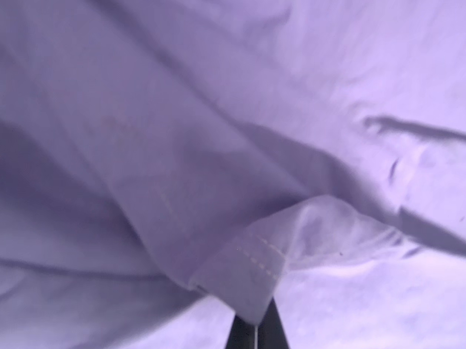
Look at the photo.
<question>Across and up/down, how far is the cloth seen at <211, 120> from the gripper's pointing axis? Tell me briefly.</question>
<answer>The gripper should go 0.7 inches left and 2.1 inches up.</answer>
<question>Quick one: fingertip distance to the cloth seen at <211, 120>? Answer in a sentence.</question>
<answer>Measured from the fingertips, the cloth seen at <211, 120> is 2.7 inches away.</answer>
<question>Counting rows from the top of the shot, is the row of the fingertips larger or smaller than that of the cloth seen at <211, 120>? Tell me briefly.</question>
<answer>The row number is larger for the fingertips.</answer>
